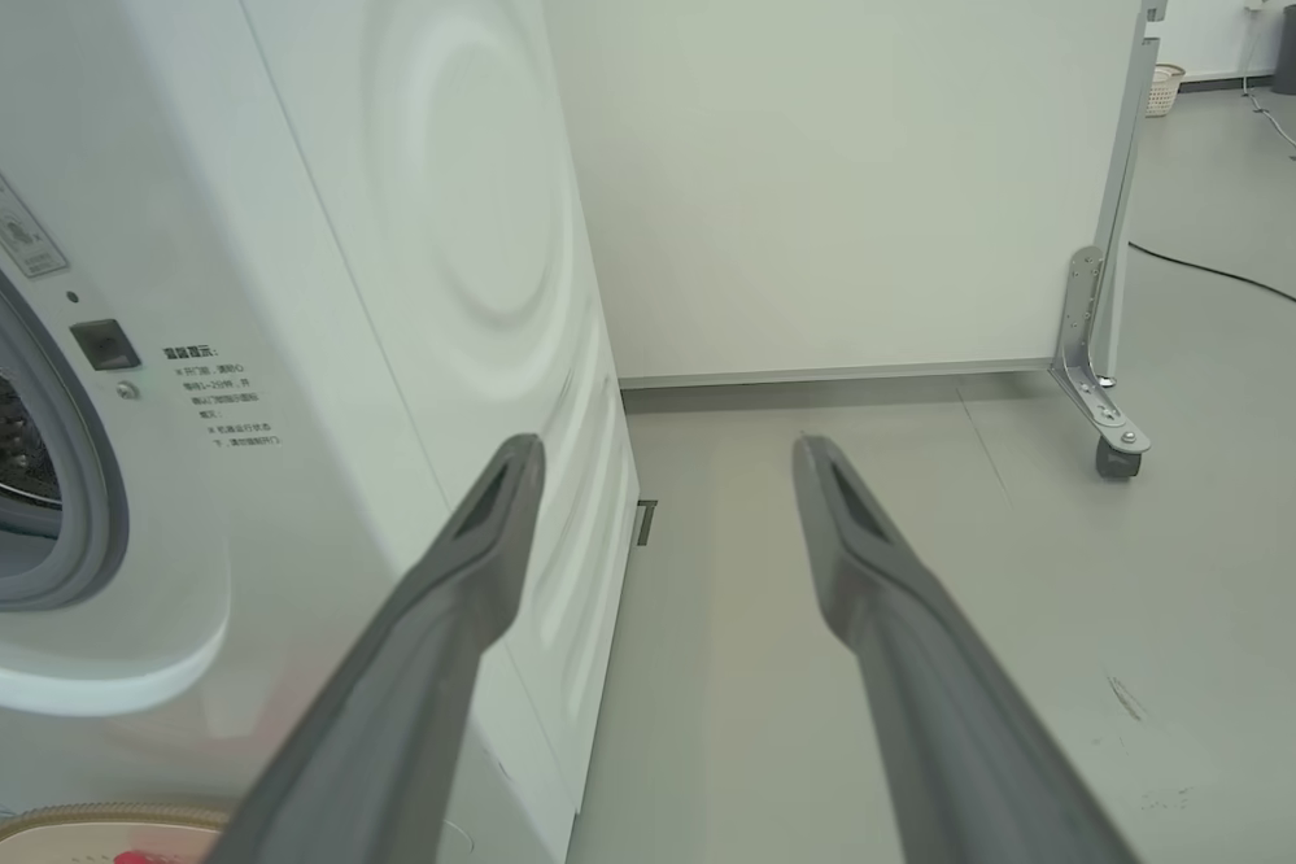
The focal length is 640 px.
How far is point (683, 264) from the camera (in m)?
0.852
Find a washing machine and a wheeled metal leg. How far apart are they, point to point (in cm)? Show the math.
Washing machine: pixel (208, 308), depth ≈ 22.0 cm
Wheeled metal leg: pixel (1125, 444), depth ≈ 74.3 cm
Gap in the image plane ≈ 73.3 cm
Depth gap = 74.3 - 22.0 = 52.3 cm
Distance = √(gap in the image plane² + depth gap²) = √(73.3² + 52.3²) = 90.0 cm
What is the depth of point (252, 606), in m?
0.315
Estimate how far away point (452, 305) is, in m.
0.351
